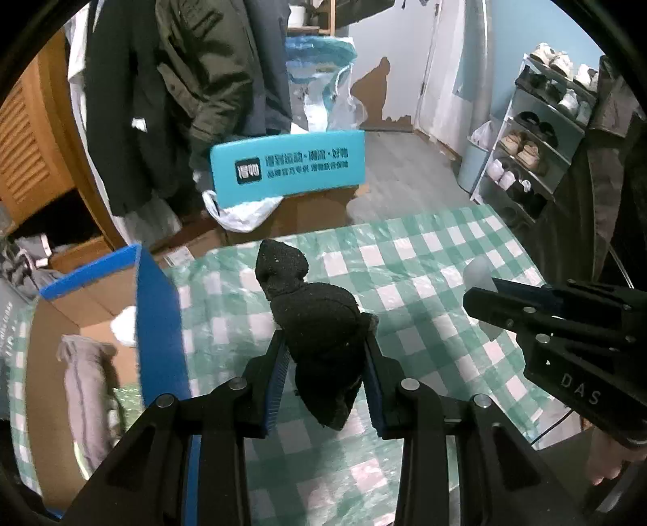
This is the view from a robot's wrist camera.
sensor-to-blue-sided cardboard box @ 157,323 distance ... 0.209 m.
camera range to the black sock ... 0.109 m.
the point at 346,357/the green checked tablecloth @ 424,259 closer to camera ... The point at 346,357.
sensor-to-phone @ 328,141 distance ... Not in this picture.
